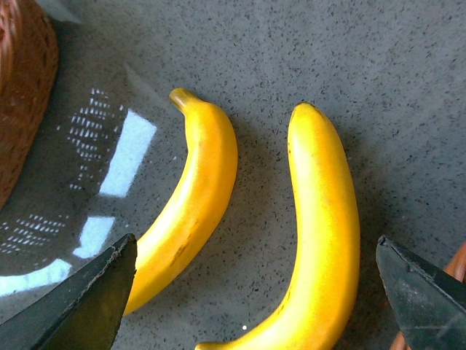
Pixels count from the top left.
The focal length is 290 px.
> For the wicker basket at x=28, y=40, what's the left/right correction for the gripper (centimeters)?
17.4 centimeters to the left, more or less.
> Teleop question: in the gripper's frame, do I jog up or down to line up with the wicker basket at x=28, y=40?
It's up.
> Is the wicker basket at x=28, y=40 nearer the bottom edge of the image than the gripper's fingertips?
No.
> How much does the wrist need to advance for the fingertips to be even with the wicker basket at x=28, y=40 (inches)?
7.1 inches forward.
